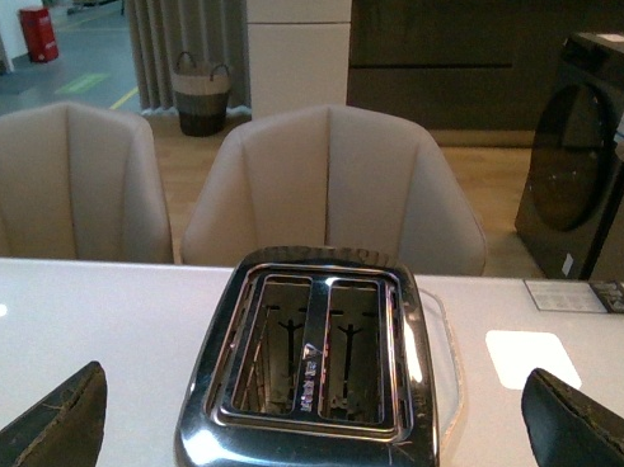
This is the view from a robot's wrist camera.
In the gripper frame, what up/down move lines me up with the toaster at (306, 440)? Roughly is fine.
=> down: 15 cm
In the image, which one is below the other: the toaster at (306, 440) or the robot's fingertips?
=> the toaster at (306, 440)
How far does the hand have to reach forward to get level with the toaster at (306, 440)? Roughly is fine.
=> 12 cm
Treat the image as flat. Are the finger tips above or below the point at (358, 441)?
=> above
